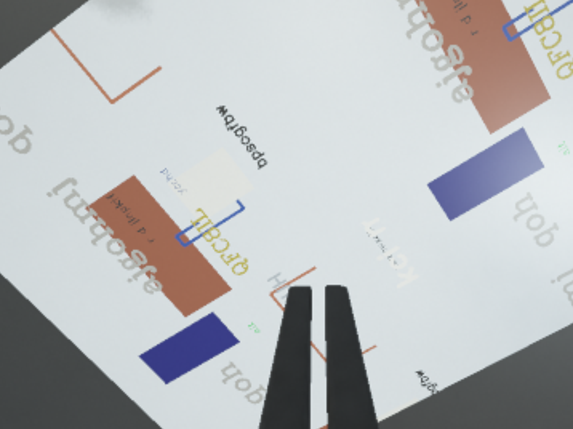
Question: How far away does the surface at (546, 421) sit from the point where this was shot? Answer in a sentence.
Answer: I'd say 0.254 m.

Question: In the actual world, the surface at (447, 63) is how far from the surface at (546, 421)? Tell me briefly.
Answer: Around 0.176 m.

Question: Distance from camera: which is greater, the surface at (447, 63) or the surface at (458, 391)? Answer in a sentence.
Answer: I think the surface at (458, 391).

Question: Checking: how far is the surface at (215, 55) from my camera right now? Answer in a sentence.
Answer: I'd say 0.191 m.

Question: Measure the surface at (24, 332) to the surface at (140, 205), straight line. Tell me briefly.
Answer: ~0.080 m

